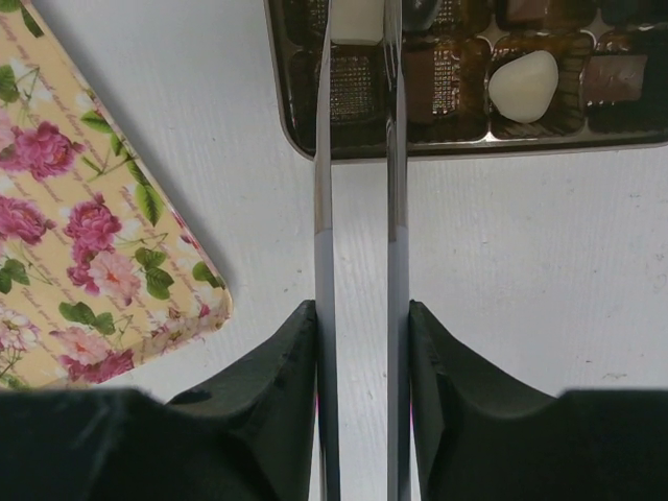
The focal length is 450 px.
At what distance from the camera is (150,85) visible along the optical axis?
25.0cm

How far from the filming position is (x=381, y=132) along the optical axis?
19.8cm

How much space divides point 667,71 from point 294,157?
184mm

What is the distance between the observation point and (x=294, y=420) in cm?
7.7

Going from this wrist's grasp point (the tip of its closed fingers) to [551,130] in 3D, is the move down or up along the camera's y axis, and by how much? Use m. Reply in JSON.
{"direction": "up", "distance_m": 0.072}

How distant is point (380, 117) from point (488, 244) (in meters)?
0.118

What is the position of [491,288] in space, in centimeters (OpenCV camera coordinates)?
(10.2, 2.5, 28.4)

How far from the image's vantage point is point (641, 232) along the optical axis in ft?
0.852

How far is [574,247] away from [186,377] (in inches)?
10.96

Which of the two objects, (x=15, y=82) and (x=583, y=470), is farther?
(x=15, y=82)

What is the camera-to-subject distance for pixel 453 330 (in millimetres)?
298

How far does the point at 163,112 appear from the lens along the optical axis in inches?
10.07

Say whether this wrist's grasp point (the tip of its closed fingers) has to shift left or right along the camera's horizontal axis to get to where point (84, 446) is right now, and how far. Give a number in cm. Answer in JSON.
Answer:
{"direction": "left", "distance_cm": 2.8}

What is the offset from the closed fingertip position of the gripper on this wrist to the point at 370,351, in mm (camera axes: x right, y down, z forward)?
(15, 50, 161)

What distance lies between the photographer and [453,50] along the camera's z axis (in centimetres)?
19.2

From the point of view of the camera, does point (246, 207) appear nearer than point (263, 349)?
No

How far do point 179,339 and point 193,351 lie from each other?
0.024 meters

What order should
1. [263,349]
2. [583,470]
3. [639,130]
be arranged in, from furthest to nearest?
[639,130]
[263,349]
[583,470]

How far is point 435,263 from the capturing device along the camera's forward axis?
0.917ft

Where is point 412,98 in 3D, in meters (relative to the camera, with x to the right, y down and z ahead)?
(0.036, -0.068, 0.201)

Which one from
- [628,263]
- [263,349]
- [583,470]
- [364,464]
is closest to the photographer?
[583,470]

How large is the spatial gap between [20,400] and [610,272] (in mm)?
309

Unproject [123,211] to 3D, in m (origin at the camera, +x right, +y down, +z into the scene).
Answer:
(-0.124, -0.023, 0.278)

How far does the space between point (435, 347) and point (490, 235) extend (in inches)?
7.38

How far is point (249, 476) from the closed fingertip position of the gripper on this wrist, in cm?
9.4

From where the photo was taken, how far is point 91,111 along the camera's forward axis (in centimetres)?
25.6

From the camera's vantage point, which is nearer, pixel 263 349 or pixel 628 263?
pixel 263 349
